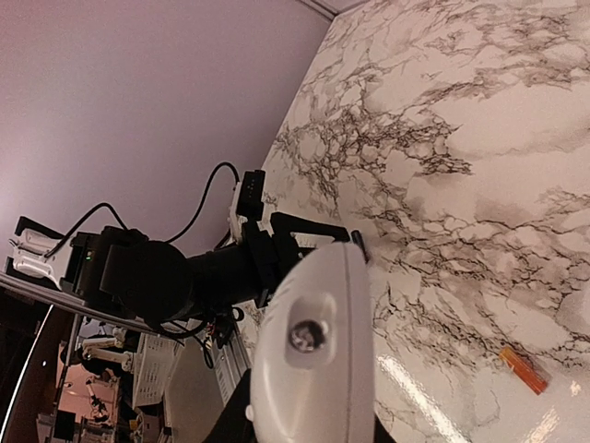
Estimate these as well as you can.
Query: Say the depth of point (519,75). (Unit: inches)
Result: Its depth is about 9 in.
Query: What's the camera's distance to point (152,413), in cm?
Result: The camera is 206 cm from point (152,413).
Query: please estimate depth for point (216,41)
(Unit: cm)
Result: It's roughly 68 cm from the lens.
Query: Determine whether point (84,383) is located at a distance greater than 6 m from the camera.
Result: no
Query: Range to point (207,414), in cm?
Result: Around 57 cm.
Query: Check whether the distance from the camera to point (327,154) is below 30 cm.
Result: no
